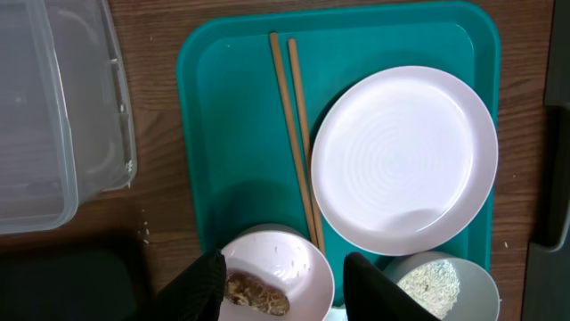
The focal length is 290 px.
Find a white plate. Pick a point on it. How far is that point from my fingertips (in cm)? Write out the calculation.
Where the fingertips would meet: pixel (283, 264), depth: about 9.5 cm
White plate: pixel (406, 148), depth: about 29.3 cm
Ahead = object depth - fingertip depth = 29.3 - 9.5 = 19.8 cm
Right of the fingertips: about 12.3 cm
Down from the fingertips: about -4.7 cm
Total distance = sqrt(ahead^2 + right^2 + down^2) = sqrt(19.8^2 + 12.3^2 + (-4.7)^2) = 23.8 cm
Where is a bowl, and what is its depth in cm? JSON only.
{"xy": [270, 253], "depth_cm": 30.1}
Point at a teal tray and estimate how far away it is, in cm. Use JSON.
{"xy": [357, 41], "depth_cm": 27.5}
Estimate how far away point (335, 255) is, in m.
0.311
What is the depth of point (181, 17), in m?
0.265
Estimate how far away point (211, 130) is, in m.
0.281
